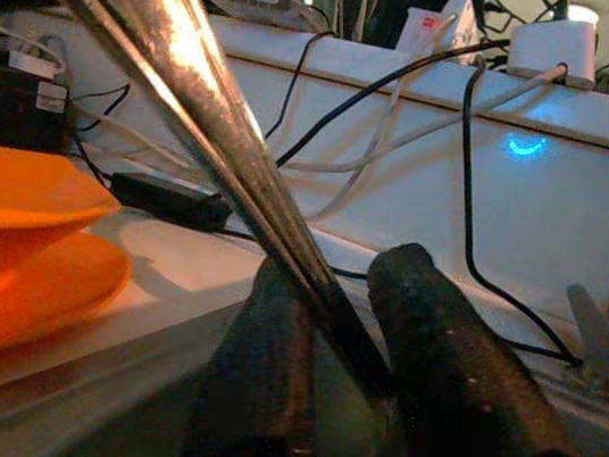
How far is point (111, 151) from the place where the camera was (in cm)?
61.4

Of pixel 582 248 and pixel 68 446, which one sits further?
pixel 582 248

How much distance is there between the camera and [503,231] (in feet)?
1.376

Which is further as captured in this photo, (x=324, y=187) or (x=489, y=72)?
(x=324, y=187)

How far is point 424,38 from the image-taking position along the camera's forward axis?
1.458 ft

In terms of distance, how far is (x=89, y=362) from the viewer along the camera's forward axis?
0.219 meters

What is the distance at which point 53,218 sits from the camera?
0.204m

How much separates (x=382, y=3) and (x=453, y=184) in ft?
0.771

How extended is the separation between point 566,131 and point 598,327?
168 mm

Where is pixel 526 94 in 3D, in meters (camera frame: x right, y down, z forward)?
(0.194, -0.116, 0.390)

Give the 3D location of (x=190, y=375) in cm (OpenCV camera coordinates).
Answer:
(-6.1, 7.9, 24.5)

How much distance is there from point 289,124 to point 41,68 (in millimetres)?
340

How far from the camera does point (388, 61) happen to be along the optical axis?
1.456 feet

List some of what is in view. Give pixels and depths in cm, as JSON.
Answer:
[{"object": "thin metal utensil", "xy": [227, 132], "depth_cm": 6.6}]

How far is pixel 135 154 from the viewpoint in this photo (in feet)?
1.966

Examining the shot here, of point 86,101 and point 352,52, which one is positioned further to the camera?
point 86,101

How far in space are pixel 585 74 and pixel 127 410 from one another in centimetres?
40.2

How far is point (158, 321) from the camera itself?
0.283 metres
